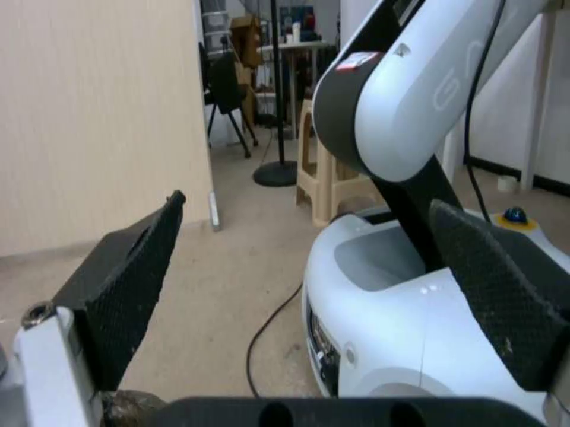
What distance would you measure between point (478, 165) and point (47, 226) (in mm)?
2262

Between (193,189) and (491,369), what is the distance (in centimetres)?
124.0

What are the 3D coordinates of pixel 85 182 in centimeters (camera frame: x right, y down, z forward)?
(-86.4, -9.6, 123.2)

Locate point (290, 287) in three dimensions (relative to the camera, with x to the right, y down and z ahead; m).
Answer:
(0.013, 0.184, 0.950)

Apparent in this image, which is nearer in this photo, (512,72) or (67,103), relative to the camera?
(67,103)

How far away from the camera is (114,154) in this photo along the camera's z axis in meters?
1.238

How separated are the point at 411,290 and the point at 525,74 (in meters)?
1.525

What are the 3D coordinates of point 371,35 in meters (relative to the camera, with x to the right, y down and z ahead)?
(0.156, -0.240, 0.520)

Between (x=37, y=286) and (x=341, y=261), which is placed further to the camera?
(x=37, y=286)

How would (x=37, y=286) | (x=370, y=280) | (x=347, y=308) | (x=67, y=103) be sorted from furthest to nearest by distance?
(x=67, y=103)
(x=37, y=286)
(x=370, y=280)
(x=347, y=308)

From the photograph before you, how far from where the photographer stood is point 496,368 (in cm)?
37.5

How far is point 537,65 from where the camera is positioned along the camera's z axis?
52.68 inches

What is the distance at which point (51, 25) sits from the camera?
1.083 meters

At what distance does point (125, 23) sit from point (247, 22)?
123.45 inches

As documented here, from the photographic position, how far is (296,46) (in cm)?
264.8

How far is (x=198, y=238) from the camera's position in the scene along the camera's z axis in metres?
1.268

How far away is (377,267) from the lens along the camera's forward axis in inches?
25.58

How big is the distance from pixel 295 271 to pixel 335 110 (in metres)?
0.639

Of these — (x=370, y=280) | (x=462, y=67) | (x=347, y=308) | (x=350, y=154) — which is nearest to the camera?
(x=462, y=67)

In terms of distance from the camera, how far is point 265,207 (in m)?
1.513

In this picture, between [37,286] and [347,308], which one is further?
[37,286]

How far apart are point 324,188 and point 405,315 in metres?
0.843

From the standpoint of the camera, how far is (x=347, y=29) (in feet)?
5.193
